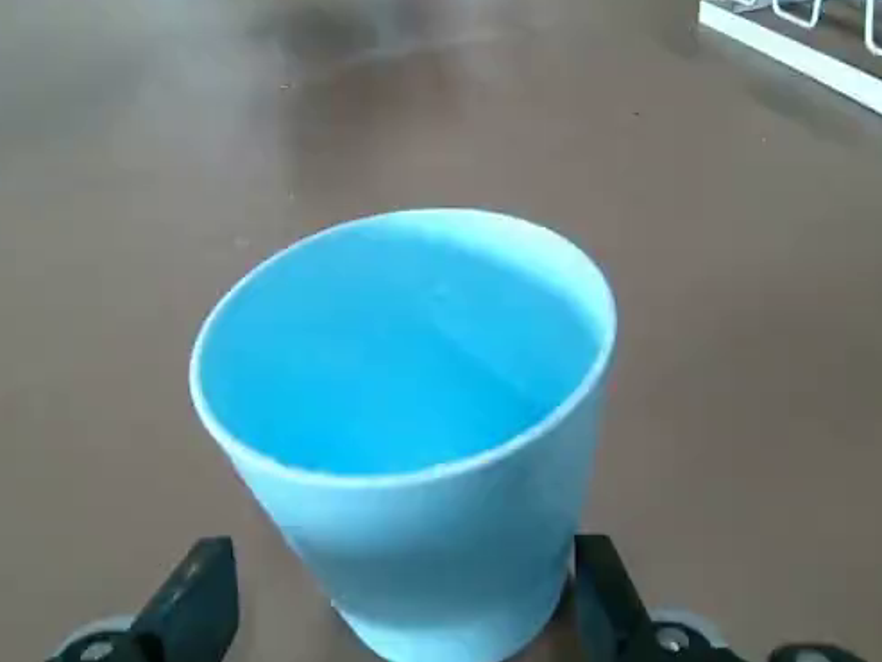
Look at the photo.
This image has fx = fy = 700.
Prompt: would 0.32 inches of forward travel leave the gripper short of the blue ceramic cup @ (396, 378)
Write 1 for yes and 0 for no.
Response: 1

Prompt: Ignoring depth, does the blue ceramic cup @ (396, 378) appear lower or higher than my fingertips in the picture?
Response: higher

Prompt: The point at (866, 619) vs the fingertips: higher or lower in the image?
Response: lower

